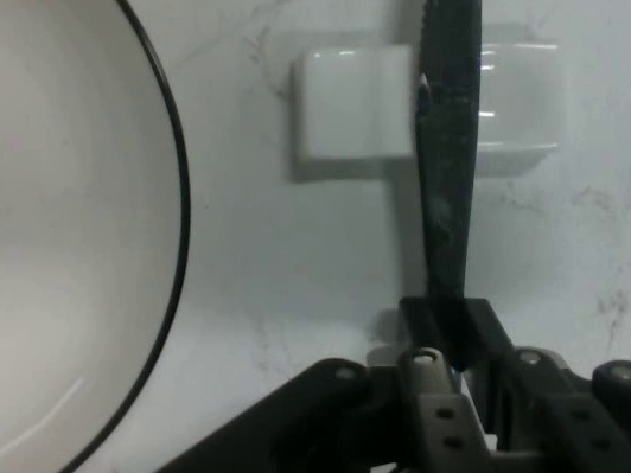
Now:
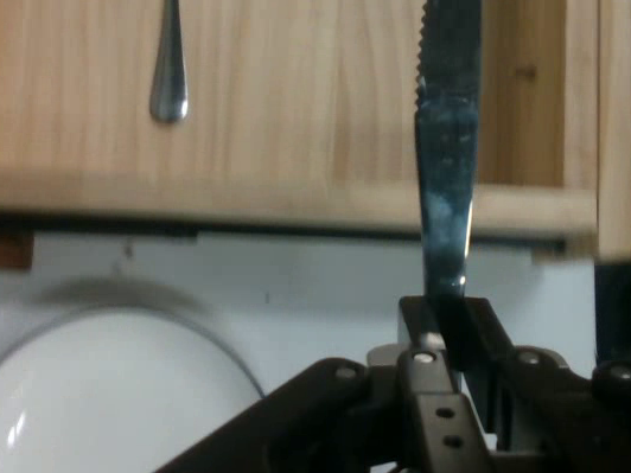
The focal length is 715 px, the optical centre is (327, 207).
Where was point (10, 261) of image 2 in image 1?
out of view
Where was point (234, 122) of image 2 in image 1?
out of view
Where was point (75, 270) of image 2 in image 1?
out of view
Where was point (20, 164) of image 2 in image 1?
out of view
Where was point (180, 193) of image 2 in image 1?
out of view
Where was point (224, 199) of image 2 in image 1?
out of view
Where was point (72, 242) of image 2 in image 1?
out of view
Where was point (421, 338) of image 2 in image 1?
on the gripper
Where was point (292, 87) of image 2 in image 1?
out of view
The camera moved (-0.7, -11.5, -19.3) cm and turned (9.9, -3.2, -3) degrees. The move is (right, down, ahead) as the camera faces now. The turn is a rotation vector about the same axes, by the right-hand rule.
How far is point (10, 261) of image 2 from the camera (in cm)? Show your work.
Same point in image 1: out of view, so can't triangulate
Depth by eye ≈ 40.3 cm
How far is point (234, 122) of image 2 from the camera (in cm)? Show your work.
Same point in image 1: out of view, so can't triangulate
Depth by eye ≈ 42.1 cm
